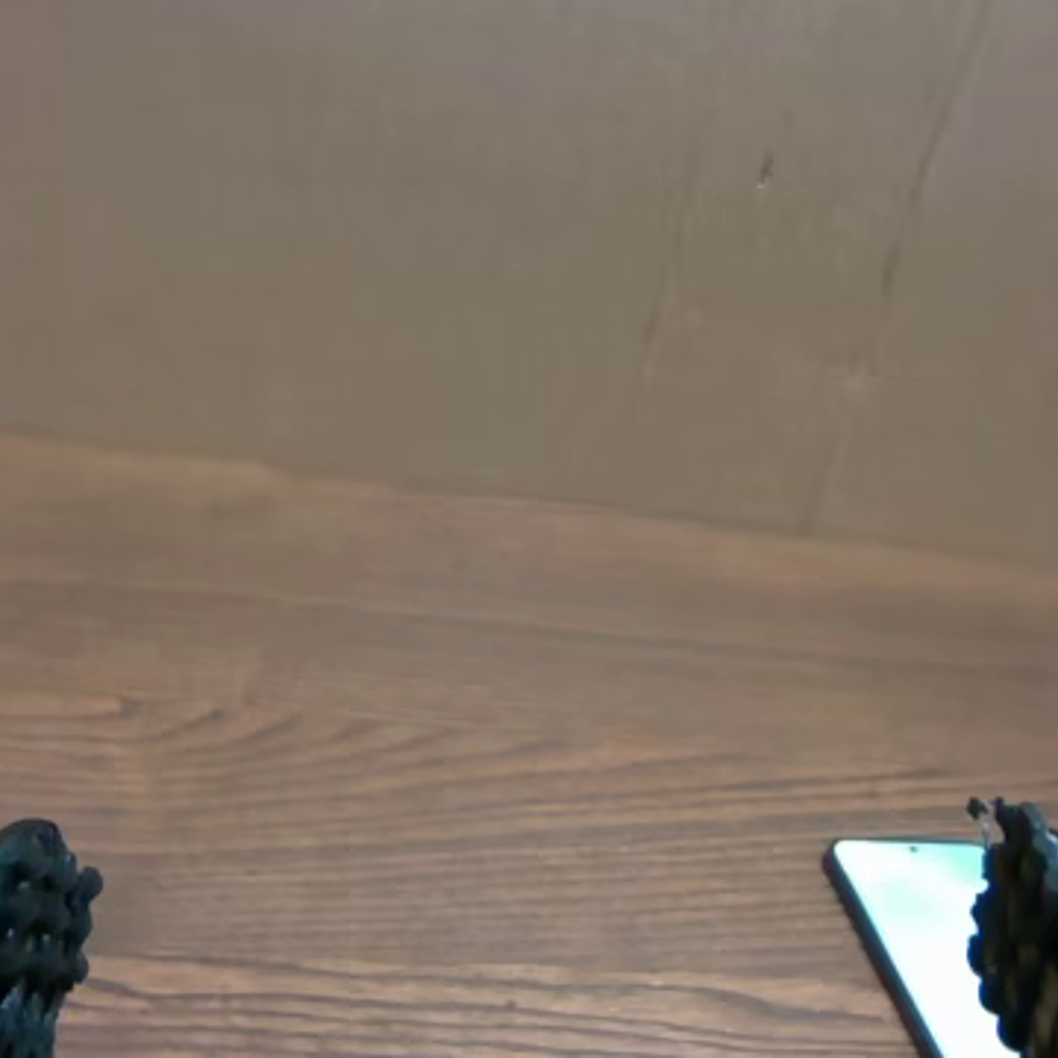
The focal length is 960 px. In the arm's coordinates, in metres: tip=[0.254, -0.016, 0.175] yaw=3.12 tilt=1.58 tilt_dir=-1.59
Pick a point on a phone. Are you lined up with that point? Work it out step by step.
Phone: at (906, 880)
Where the gripper would land if it went straight down: below the image
Error right in the image ≈ 0.186 m
Error up in the image ≈ 0.203 m
Image right, in the arm's axes = (cos(yaw), sin(yaw)) = (cos(3.12), sin(3.12)) = (-1.000, 0.022)
Image up, in the arm's axes = (-sin(yaw), cos(yaw)) = (-0.022, -1.000)
Move = error right · image right + error up · image up = 0.186 · (-1.000, 0.022) + 0.203 · (-0.022, -1.000) = (-0.190, -0.199) m
Goal = tip + move = (0.254, -0.016) + (-0.190, -0.199) = (0.064, -0.215) m
Length of the move = √((-0.190)² + (-0.199)²) = 0.275 m
Lined up (within 0.02 m)? 0.275 ≥ 0.02, so no
